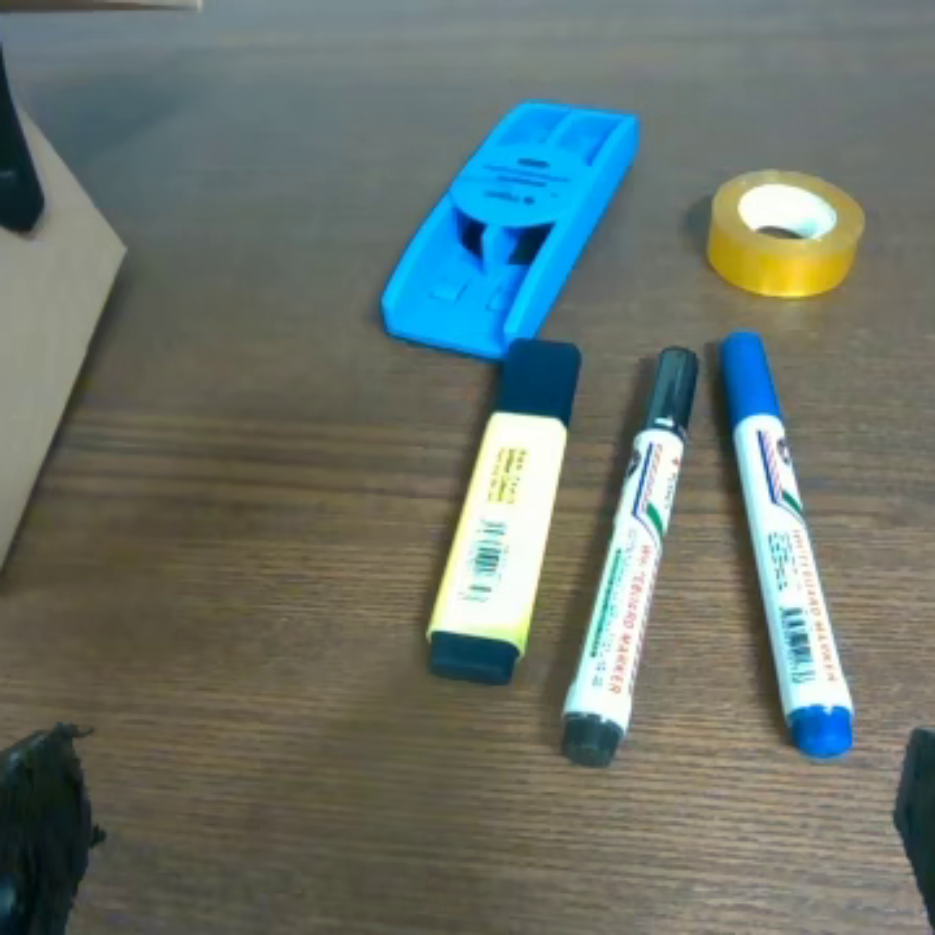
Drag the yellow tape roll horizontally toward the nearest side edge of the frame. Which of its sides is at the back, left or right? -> Left.
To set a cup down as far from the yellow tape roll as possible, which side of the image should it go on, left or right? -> Left.
